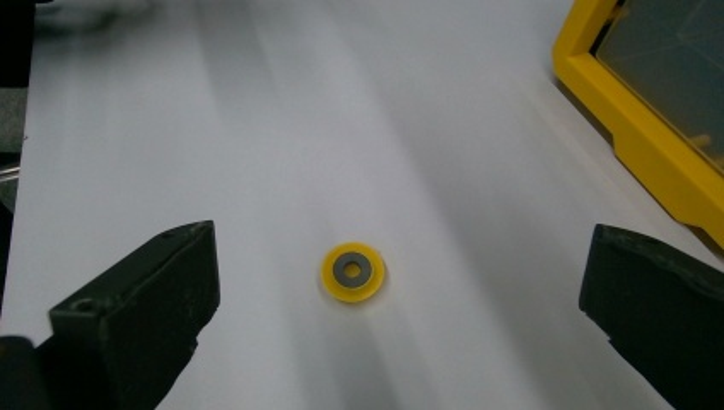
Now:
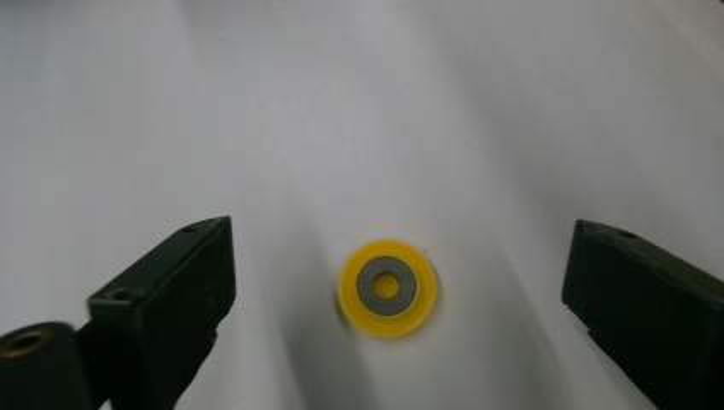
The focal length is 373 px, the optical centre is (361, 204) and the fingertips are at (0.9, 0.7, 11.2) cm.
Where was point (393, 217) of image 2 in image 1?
[358, 229]
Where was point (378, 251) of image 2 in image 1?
[347, 249]
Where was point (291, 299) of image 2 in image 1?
[286, 281]
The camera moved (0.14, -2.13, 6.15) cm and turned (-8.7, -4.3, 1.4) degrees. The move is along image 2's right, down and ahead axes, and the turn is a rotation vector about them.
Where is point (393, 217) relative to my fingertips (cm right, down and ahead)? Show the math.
Same point in image 1: (358, 229)
Lens distortion: small
With the camera's turn undone = (358, 229) rotated by (8.7, 4.3, -1.4) degrees = (386, 172)
Shift in y = 172 - 217 = -45 px
Pixels from centre = 172 - 204 = -32 px
Depth = (focal length * move down - pixels from centre * move ahead) / shift = (373 * (-2.13) - (-32) * 6.15) / (-45) = (-794.49 - (-196.8)) / (-45) = -597.69 / (-45) = 13.3 cm
Right of the camera = (x - centre x) * depth / focal length = (393 - 361) * 13.3 / 373 = 1.1 cm
Down from the camera = (y - centre y) * depth / focal length = (217 - 204) * 13.3 / 373 = 0.5 cm
From the fingertips = (right, down, depth) - fingertips = (1.1, 0.5, 13.3) - (0.9, 0.7, 11.2) = (0.2, -0.2, 2.1) cm
Would the fingertips close on that exact spot? no
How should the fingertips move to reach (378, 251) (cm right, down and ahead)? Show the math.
Same point in image 1: (347, 249)
Lens distortion: small
With the camera's turn undone = (347, 249) rotated by (8.7, 4.3, -1.4) degrees = (375, 192)
Shift in y = 192 - 251 = -59 px
Pixels from centre = 192 - 204 = -12 px
Depth = (focal length * move down - pixels from centre * move ahead) / shift = (373 * (-2.13) - (-12) * 6.15) / (-59) = (-794.49 - (-73.8)) / (-59) = -720.69 / (-59) = 12.2 cm
Right of the camera = (x - centre x) * depth / focal length = (378 - 361) * 12.2 / 373 = 0.6 cm
Down from the camera = (y - centre y) * depth / focal length = (251 - 204) * 12.2 / 373 = 1.5 cm
From the fingertips = (right, down, depth) - fingertips = (0.6, 1.5, 12.2) - (0.9, 0.7, 11.2) = (-0.3, 0.8, 1.0) cm
Would the fingertips close on that exact spot? maybe
